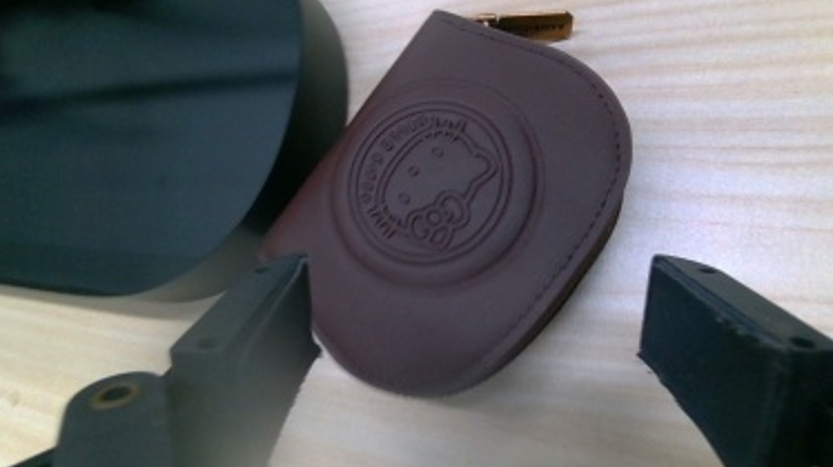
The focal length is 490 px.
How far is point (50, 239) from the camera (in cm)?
22.2
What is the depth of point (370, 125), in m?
0.145
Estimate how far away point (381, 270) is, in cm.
13.6
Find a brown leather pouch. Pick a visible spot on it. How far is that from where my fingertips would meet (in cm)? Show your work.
Where the fingertips would meet: at (471, 281), depth: about 11.2 cm
Brown leather pouch: at (448, 219), depth: about 13.3 cm
Ahead = object depth - fingertip depth = 13.3 - 11.2 = 2.1 cm
Right of the fingertips: about -0.5 cm
Down from the fingertips: about -1.6 cm
Straight-line distance = sqrt(ahead^2 + right^2 + down^2) = sqrt(2.1^2 + (-0.5)^2 + (-1.6)^2) = 2.7 cm
